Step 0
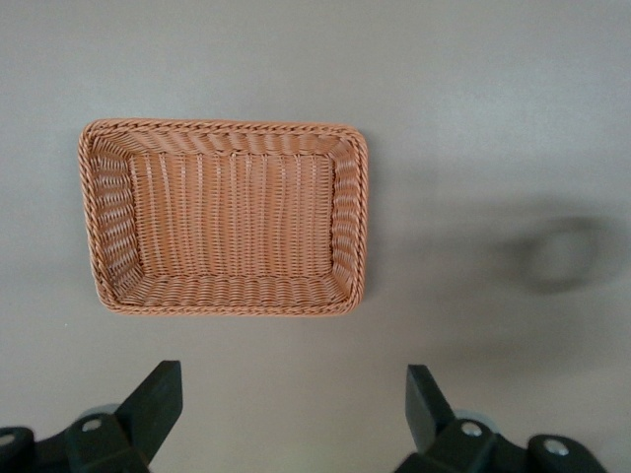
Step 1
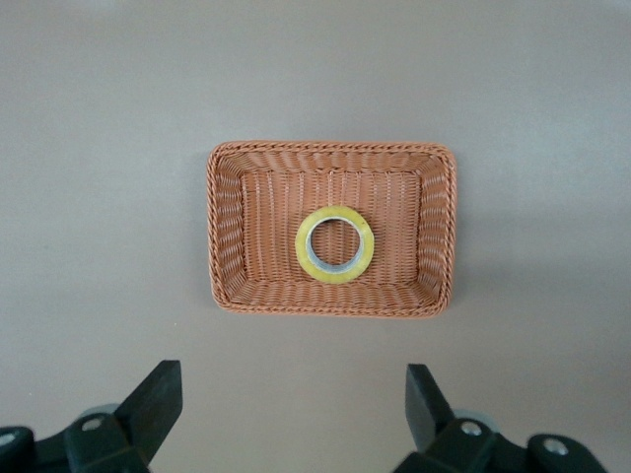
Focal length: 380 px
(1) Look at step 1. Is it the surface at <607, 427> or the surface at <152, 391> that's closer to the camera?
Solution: surface at <152, 391>
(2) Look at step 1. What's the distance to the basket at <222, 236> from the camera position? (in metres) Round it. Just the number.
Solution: 0.56
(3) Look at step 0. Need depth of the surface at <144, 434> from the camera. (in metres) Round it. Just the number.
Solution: 0.12
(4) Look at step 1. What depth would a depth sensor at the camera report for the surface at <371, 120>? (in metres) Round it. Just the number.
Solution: 0.58
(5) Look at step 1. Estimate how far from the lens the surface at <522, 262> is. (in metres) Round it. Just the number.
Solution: 0.59
